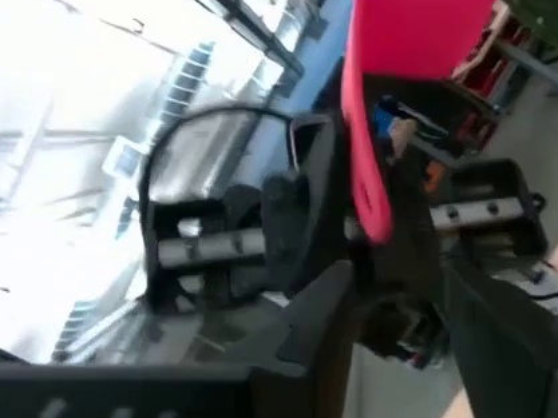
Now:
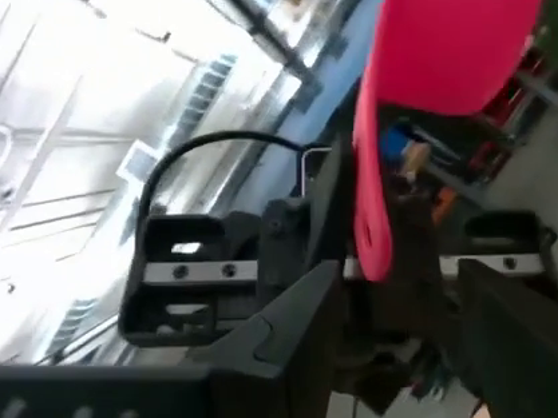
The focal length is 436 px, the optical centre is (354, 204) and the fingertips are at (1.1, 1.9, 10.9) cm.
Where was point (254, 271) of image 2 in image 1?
[262, 245]
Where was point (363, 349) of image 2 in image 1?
[369, 300]
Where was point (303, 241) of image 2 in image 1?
[304, 212]
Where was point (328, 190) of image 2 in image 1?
[325, 161]
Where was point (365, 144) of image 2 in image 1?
[355, 115]
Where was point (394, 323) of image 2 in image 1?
[393, 275]
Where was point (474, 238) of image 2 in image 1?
[459, 187]
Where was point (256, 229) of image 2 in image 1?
[256, 201]
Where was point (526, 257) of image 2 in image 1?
[507, 201]
